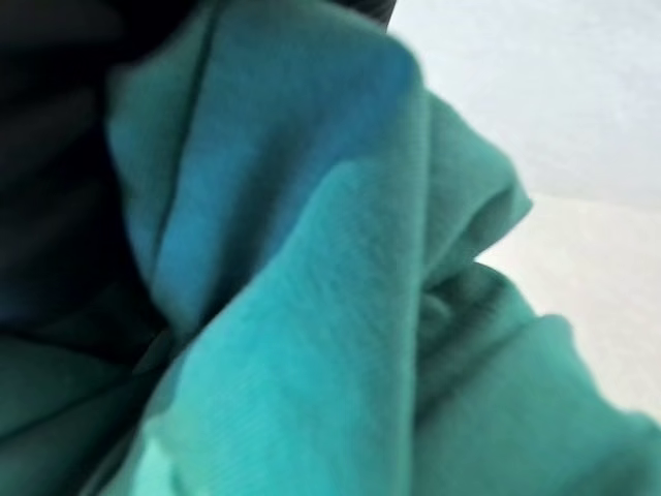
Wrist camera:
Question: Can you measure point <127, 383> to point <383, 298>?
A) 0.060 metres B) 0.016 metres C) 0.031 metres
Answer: A) 0.060 metres

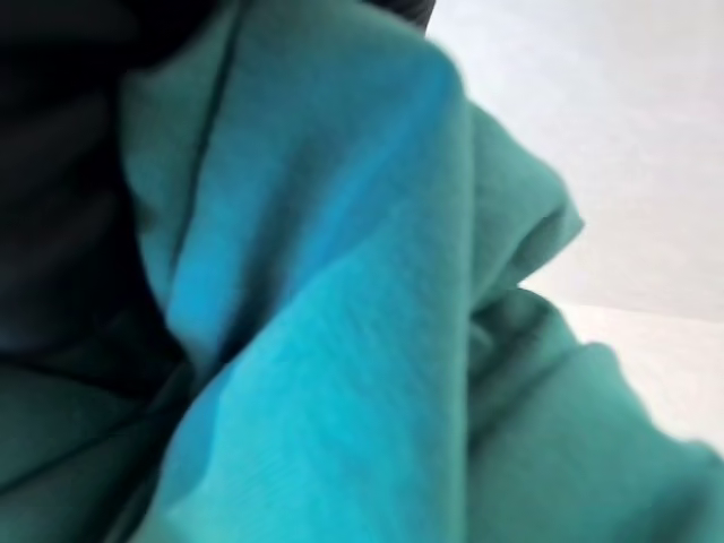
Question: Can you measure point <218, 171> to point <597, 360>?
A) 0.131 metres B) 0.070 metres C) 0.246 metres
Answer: B) 0.070 metres

